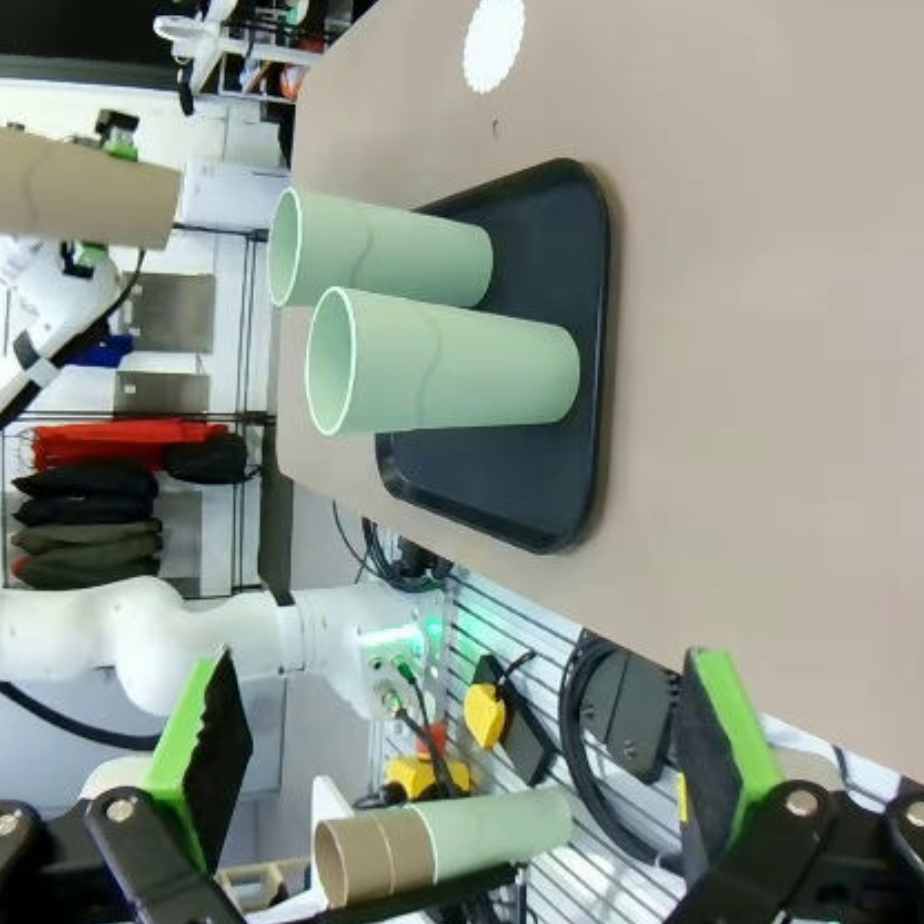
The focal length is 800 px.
Prompt: Which way along the image's horizontal axis does the cardboard tube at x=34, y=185 need to go to meet the green cup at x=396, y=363? Choose left or right.
[A] right
[B] left
Response: [A] right

Prompt: In the camera view, which way is the tray at x=518, y=483 from the cardboard tube: left or right?
[A] left
[B] right
Response: [B] right

Prompt: What vertical direction in the picture is the cardboard tube from the green cup, up or down?
[A] down
[B] up
Response: [B] up

Prompt: Is the green cup less than 5 cm wide from edge to edge?
[A] Yes
[B] No
Response: [B] No

Prompt: To get to the tray at x=518, y=483, what vertical direction in the photo does the cardboard tube need to move in?
[A] down
[B] up
Response: [A] down

